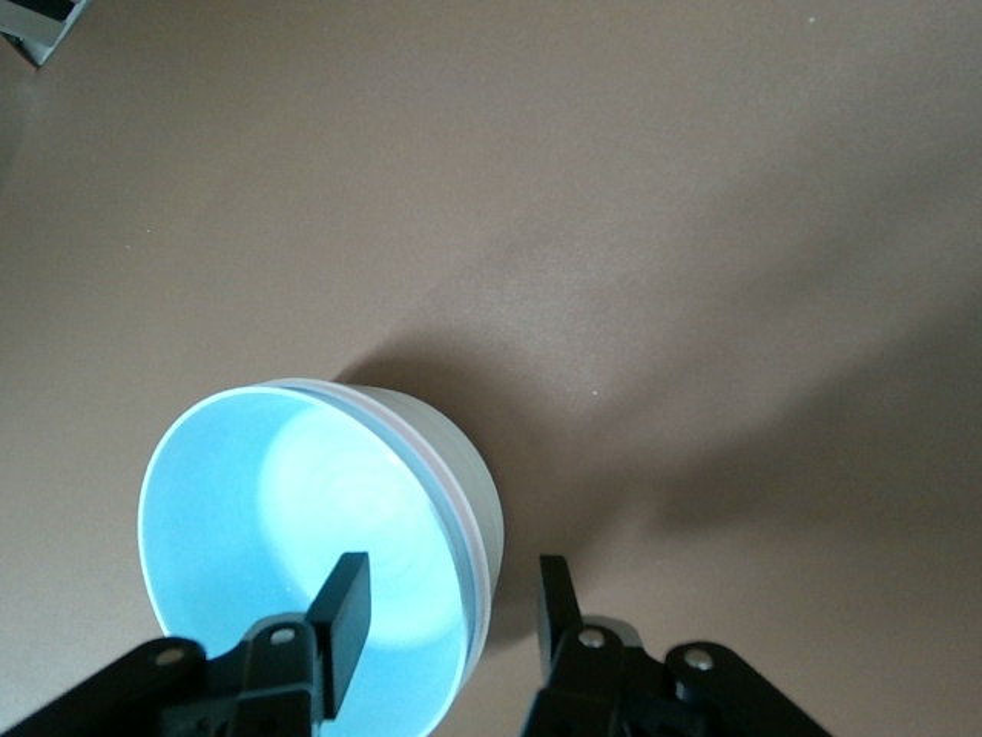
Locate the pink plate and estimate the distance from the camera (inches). I'd need a view that shows the pink plate, and this one doesn't.
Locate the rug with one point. This photo doesn't show any rug.
